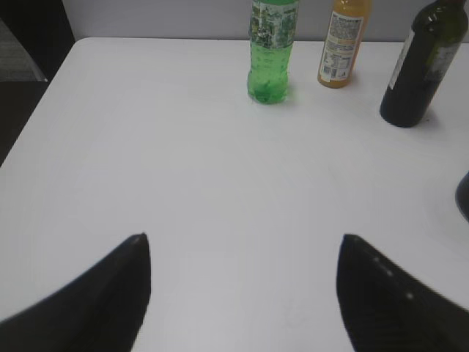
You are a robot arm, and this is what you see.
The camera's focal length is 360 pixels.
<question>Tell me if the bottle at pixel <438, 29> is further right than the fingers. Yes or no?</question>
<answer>yes</answer>
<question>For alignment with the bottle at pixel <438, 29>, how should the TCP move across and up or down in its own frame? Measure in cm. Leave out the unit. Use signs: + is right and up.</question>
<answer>(22.7, 7.3)</answer>
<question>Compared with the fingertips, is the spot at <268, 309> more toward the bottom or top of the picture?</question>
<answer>bottom</answer>
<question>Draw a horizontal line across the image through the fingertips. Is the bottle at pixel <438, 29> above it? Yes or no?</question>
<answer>yes</answer>
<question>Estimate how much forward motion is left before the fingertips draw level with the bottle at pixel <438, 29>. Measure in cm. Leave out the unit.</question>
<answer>34.5</answer>
